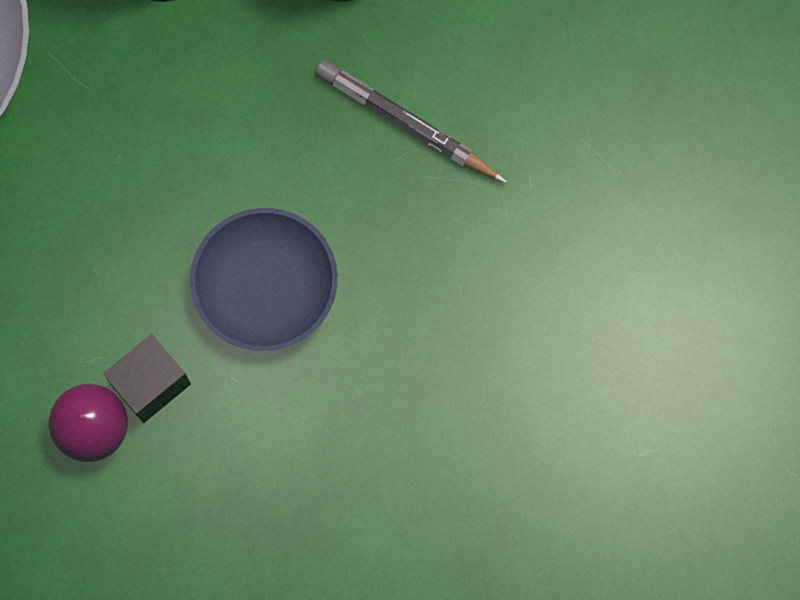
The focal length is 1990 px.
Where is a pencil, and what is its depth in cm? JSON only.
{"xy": [403, 118], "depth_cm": 113.7}
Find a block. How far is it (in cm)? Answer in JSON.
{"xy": [147, 378], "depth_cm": 107.9}
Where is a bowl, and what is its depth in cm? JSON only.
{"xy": [263, 279], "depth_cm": 112.2}
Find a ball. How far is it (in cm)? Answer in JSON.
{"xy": [88, 422], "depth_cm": 106.4}
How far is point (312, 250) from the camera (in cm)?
112.0
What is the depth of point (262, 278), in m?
1.122
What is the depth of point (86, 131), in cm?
114.6
